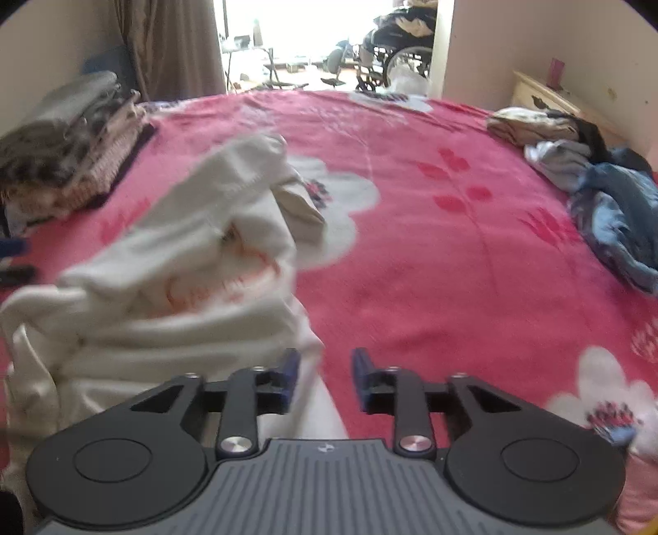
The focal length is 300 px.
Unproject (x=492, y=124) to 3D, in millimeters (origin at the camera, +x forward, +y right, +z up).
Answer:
(538, 364, 348)

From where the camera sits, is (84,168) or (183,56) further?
(183,56)

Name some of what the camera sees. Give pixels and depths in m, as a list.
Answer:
- wheelchair [395,45]: 1.492 m
- bedspread [452,247]: 0.327 m
- nightstand [543,95]: 0.894 m

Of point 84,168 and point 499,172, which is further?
point 499,172

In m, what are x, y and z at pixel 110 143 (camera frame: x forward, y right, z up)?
(0.411, -0.388, 0.253)

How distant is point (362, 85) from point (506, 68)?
3.404 feet

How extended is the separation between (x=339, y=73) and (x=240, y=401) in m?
2.362

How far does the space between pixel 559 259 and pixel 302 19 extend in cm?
318.2

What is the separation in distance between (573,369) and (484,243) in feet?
0.601

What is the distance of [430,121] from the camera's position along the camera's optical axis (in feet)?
1.830

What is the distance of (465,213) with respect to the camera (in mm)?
370

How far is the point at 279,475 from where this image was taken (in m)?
0.049

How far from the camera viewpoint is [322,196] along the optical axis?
0.381 meters

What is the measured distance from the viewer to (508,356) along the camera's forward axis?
0.238m

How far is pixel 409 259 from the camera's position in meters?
0.313

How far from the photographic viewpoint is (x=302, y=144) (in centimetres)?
47.5

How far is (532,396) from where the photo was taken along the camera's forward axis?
212 millimetres

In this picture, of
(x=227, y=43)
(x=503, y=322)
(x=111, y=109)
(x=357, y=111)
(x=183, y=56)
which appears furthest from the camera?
(x=227, y=43)
